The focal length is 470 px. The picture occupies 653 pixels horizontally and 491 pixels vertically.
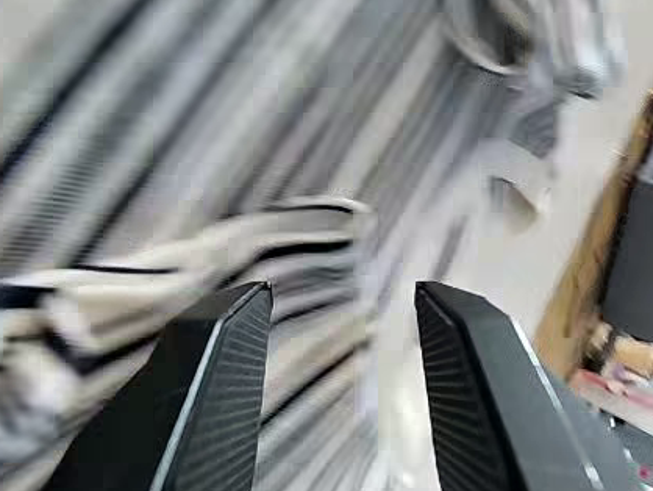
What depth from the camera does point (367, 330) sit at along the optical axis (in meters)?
0.160

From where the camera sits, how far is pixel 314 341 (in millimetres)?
143

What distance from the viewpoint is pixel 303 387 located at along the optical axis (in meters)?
0.146

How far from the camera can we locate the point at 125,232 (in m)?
0.095

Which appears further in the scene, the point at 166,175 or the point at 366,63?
the point at 366,63

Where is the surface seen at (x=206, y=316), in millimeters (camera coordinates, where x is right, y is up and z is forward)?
(-19, -11, 76)

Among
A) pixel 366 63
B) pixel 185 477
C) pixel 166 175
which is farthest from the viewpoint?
pixel 366 63

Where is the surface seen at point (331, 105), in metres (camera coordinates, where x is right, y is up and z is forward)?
(0.002, 0.037, 0.128)

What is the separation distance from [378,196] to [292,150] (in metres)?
0.040

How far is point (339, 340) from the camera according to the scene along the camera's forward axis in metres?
0.150

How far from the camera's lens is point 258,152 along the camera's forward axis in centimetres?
11.5

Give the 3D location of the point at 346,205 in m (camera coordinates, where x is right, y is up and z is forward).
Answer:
(0.006, 0.011, 0.138)

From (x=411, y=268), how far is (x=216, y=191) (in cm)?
9.1

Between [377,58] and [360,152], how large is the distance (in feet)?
0.086

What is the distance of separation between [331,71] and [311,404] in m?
0.099

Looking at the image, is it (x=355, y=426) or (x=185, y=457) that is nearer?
(x=185, y=457)

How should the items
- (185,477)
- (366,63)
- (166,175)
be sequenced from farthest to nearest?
1. (366,63)
2. (166,175)
3. (185,477)

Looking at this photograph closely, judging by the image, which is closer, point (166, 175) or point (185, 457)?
point (185, 457)

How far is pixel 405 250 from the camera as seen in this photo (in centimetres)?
17.1

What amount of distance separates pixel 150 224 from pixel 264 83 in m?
0.041

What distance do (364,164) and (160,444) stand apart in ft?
0.343

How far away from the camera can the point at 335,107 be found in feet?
0.423

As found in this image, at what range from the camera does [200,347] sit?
6.9 centimetres
